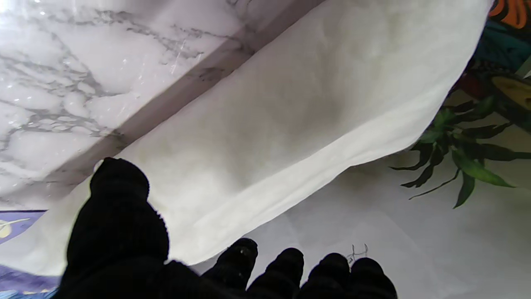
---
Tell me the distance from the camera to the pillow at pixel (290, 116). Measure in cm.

The pillow at pixel (290, 116) sits about 17.4 centimeters away.

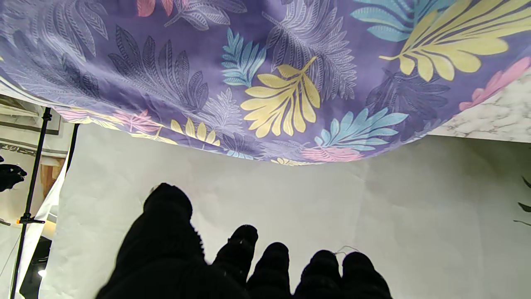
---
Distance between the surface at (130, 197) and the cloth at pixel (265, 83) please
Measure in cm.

That's roughly 74.5 centimeters.

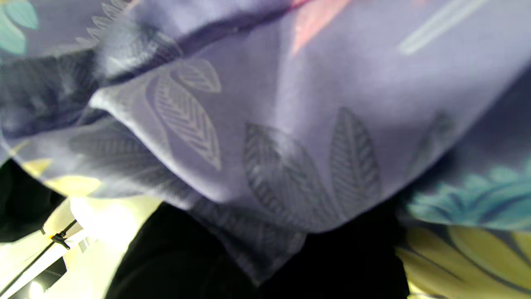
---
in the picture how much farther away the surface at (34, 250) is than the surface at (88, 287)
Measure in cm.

Around 44.6 centimeters deeper.

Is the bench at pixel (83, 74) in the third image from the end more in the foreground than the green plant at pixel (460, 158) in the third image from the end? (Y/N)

Y

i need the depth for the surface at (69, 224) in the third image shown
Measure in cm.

It's about 112.9 centimeters away.

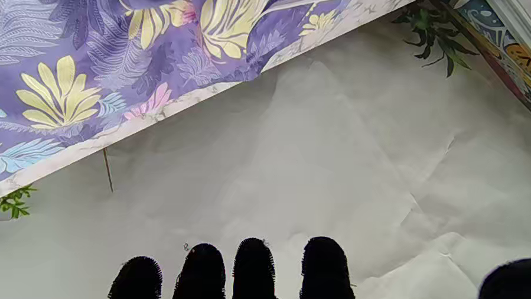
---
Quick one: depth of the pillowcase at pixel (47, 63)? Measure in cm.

Roughly 25.4 centimeters.

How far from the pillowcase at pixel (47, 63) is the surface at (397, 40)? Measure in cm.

It comes to 89.3 centimeters.

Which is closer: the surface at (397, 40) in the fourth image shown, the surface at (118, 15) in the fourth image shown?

It's the surface at (118, 15) in the fourth image shown.

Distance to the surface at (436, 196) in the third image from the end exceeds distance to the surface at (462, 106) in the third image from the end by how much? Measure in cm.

That's about 28.9 centimeters.

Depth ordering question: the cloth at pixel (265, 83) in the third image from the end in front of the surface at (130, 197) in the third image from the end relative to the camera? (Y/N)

Y

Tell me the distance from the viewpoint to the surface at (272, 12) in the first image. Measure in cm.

17.1 centimeters from the camera.

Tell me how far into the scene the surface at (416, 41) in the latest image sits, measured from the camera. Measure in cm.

About 96.4 centimeters.

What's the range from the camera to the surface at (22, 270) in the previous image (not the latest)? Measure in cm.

It's about 102.1 centimeters away.

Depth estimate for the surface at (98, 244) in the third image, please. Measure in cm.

68.7 centimeters, roughly.

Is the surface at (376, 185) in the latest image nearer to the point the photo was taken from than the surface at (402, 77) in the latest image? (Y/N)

Y

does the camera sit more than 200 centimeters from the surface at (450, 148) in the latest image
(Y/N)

N

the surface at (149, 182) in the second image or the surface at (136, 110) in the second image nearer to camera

It's the surface at (136, 110) in the second image.

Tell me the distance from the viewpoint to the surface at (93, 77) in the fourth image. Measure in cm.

Close to 28.4 centimeters.

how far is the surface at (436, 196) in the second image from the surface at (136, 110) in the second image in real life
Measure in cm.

About 59.9 centimeters, straight-line.

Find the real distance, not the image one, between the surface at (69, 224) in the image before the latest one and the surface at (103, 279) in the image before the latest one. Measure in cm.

Estimated: 71.6 centimeters.

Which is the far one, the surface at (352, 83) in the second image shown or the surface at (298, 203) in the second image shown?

My answer is the surface at (298, 203) in the second image shown.

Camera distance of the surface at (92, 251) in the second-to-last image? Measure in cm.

It's 67.8 centimeters away.

